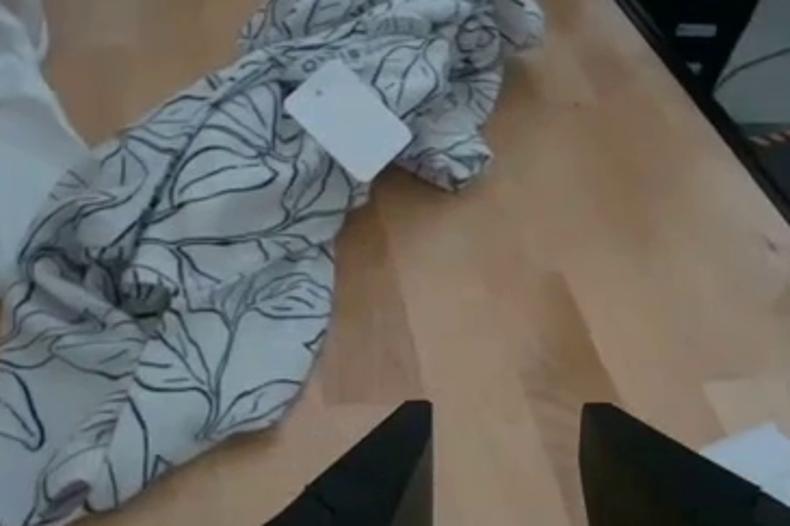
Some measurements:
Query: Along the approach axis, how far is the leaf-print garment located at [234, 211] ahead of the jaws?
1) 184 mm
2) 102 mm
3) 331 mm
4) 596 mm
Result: 1)
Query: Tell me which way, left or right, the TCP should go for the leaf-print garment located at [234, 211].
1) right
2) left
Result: 2)
